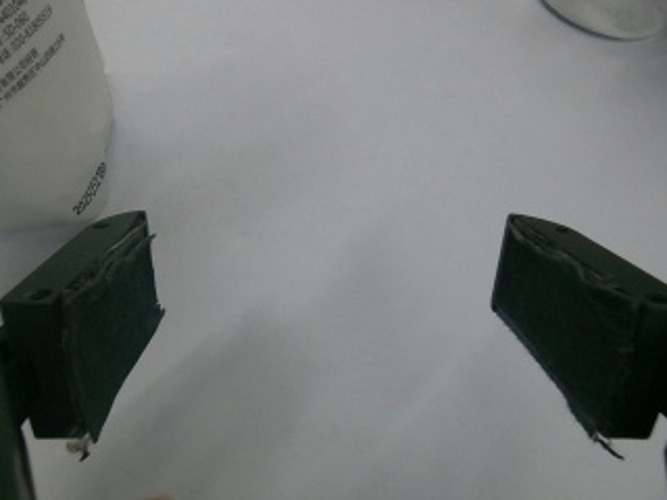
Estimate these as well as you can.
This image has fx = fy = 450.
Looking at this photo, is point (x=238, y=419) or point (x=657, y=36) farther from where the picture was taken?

point (x=657, y=36)

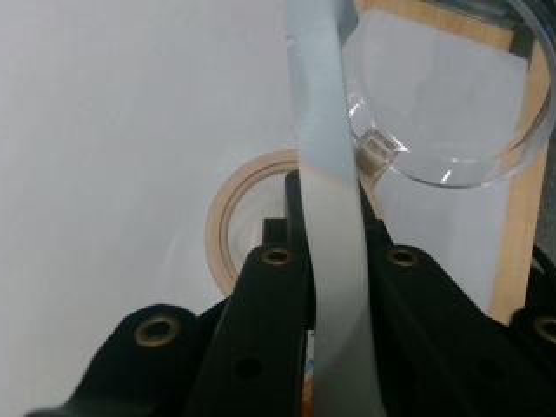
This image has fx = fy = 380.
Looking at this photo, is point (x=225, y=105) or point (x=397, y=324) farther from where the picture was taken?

point (x=225, y=105)

